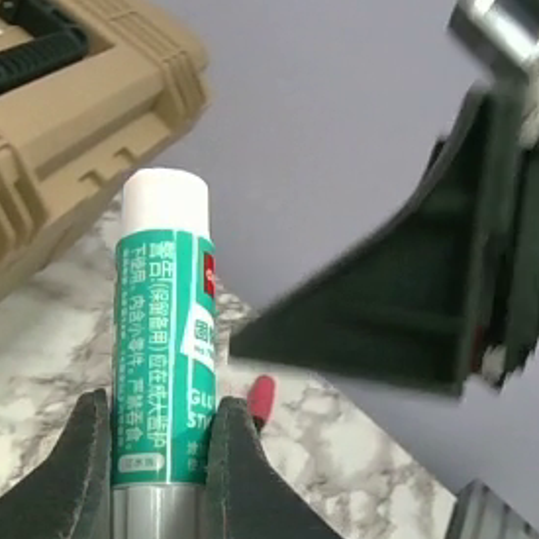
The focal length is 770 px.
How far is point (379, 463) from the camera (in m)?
0.763
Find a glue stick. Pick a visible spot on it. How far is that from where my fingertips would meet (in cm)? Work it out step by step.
Where the fingertips would meet: at (171, 416), depth ≈ 14.9 cm
Glue stick: at (163, 330), depth ≈ 13.6 cm
Ahead = object depth - fingertip depth = 13.6 - 14.9 = -1.3 cm
Right of the fingertips ≈ -0.1 cm
Down from the fingertips ≈ -1.7 cm
Total distance = √(ahead² + right² + down²) = √((-1.3)² + (-0.1)² + (-1.7)²) = 2.1 cm
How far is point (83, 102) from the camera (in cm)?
44.1
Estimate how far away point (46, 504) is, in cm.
9.2
